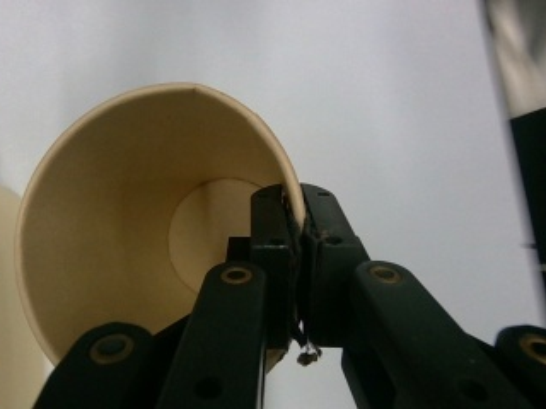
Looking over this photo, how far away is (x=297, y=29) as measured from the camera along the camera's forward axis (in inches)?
7.50

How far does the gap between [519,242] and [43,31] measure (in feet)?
0.872

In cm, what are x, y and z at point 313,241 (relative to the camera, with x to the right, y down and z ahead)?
(0.9, 0.8, 8.1)

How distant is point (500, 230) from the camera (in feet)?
0.585

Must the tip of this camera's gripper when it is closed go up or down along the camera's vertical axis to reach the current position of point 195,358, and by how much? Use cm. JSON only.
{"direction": "down", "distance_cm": 2.0}

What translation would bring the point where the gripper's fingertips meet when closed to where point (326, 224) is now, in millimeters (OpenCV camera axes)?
(8, 3, -23)

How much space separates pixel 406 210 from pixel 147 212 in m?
0.122

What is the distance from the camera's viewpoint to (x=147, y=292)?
159mm

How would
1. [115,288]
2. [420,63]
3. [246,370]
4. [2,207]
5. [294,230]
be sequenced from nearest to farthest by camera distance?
[246,370] < [294,230] < [115,288] < [2,207] < [420,63]

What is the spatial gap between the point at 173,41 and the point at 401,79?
119mm

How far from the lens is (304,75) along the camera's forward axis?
18.8 cm

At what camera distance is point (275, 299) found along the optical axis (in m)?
0.080

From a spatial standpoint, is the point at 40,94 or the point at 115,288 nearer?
the point at 115,288

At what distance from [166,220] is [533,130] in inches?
7.57

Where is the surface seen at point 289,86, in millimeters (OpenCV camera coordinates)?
(8, -60, 188)

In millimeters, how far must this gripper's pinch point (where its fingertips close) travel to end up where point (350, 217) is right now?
76

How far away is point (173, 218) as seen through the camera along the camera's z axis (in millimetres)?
187

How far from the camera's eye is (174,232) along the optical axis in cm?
18.7

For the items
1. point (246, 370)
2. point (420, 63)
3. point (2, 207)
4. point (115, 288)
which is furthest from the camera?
point (420, 63)

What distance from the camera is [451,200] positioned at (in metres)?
0.180

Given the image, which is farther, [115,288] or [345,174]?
[345,174]

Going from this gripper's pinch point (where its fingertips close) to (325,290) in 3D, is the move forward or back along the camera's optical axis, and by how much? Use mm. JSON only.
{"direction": "back", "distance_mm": 31}

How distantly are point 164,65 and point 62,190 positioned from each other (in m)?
0.107

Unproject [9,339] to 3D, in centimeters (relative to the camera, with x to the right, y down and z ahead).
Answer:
(-11.3, 5.8, 15.2)

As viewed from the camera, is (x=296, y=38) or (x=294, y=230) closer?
(x=294, y=230)

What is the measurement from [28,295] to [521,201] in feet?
0.663

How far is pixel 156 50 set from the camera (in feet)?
0.629
